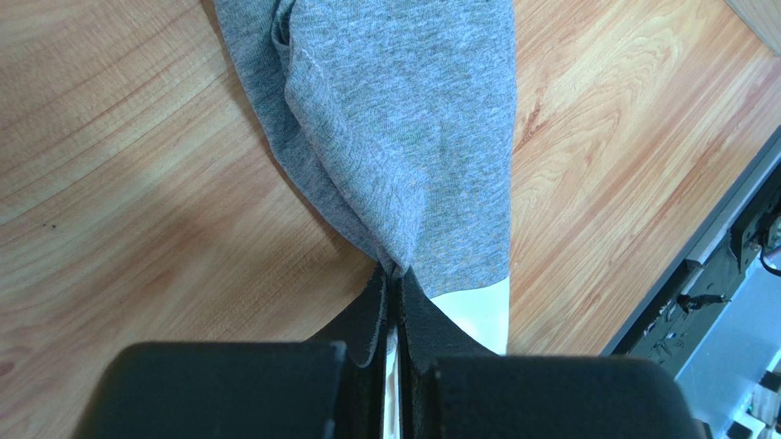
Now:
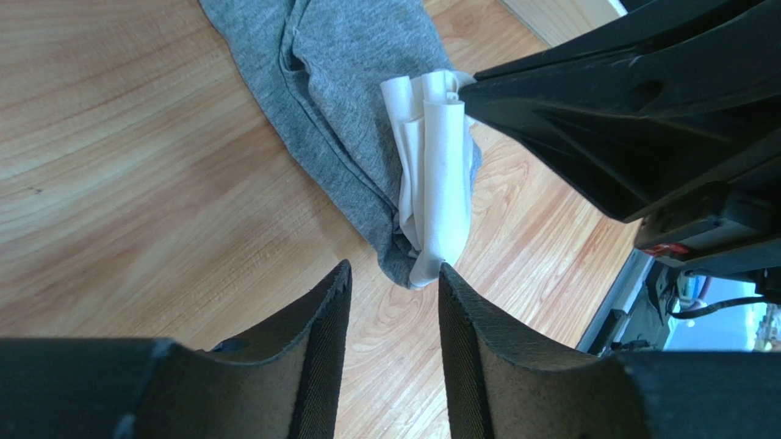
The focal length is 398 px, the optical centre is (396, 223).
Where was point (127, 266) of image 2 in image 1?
[164, 291]
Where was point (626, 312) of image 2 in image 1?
[701, 263]
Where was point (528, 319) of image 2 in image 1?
[594, 283]
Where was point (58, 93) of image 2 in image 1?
[49, 108]
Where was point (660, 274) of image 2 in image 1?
[752, 220]
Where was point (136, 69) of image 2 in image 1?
[139, 61]
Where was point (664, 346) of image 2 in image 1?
[733, 294]
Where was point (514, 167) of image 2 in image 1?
[602, 119]
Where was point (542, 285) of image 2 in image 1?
[613, 248]
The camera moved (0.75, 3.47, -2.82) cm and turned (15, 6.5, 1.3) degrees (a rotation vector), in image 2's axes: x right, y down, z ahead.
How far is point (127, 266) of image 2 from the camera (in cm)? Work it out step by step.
In image 1: (164, 291)
Lens distortion: small
Corrected for the turn = (164, 291) rotated by (-15, -6.5, -1.3) degrees = (76, 424)
Disparity in y = 424 - 266 = 158 px
Pixels from centre = 424 - 223 = 201 px
Depth = (focal length * move down - pixels from centre * move ahead) / disparity = (398 * 3.47 - 201 * (-2.82)) / 158 = (1381.06 - (-566.82)) / 158 = 1947.88 / 158 = 12.3 cm
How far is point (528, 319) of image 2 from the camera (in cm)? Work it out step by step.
In image 1: (594, 283)
Lens distortion: small
Corrected for the turn = (594, 283) rotated by (-15, -6.5, -1.3) degrees = (555, 386)
Disparity in y = 386 - 319 = 67 px
Pixels from centre = 386 - 223 = 163 px
Depth = (focal length * move down - pixels from centre * move ahead) / disparity = (398 * 3.47 - 163 * (-2.82)) / 67 = (1381.06 - (-459.66)) / 67 = 1840.72 / 67 = 27.5 cm
